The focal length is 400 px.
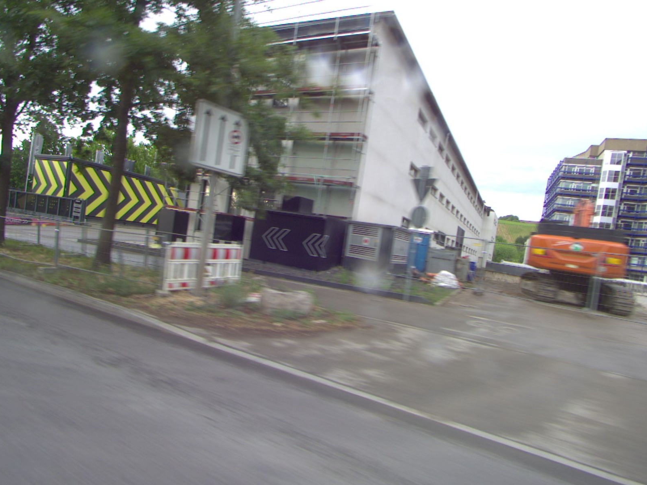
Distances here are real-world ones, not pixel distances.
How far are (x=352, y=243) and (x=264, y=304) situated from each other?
9600 mm

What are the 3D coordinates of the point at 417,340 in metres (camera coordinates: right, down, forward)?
(1.64, 1.66, 7.05)

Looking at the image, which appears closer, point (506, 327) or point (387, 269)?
point (506, 327)

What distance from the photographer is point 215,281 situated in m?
9.17

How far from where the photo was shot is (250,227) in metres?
20.7

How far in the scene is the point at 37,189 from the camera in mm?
41675

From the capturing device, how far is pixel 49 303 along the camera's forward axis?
23.4 feet

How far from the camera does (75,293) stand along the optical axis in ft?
24.9

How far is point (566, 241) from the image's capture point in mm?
14286

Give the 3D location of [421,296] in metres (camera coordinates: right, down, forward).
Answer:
(2.99, 1.60, 12.30)

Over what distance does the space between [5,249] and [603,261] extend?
20.1m

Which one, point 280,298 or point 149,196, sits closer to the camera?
point 280,298

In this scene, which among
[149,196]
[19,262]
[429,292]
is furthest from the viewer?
[149,196]

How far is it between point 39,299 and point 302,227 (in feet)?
33.3

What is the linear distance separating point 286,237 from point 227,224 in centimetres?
321

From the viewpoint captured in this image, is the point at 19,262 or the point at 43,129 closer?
the point at 19,262

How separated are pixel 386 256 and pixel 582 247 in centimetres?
671

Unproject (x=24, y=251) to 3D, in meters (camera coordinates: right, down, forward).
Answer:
(-10.16, 0.31, 13.15)

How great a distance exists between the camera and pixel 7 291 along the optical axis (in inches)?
301

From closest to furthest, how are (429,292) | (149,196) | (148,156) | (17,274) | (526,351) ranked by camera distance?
(526,351)
(17,274)
(429,292)
(149,196)
(148,156)

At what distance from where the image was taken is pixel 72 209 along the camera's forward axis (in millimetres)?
32568

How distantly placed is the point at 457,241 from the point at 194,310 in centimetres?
4587

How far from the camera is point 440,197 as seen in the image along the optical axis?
38.0m
